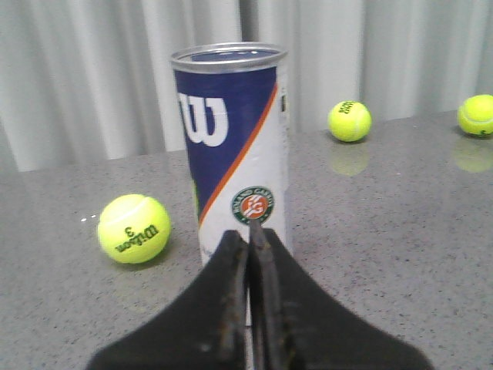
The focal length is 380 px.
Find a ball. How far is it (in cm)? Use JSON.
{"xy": [134, 228], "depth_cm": 34.7}
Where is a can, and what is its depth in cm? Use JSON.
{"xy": [231, 147], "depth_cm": 22.6}
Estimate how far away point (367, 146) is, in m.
0.613
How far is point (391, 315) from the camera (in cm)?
30.3
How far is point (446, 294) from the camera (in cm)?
32.0
